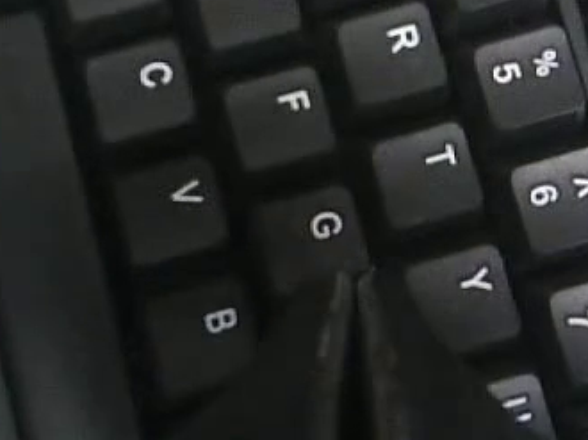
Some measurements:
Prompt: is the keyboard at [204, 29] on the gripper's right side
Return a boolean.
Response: false

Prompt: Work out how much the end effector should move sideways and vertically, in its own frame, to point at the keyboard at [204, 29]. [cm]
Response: 2.2 cm to the left and 4.2 cm up

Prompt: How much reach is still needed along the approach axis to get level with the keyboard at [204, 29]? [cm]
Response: 2.9 cm

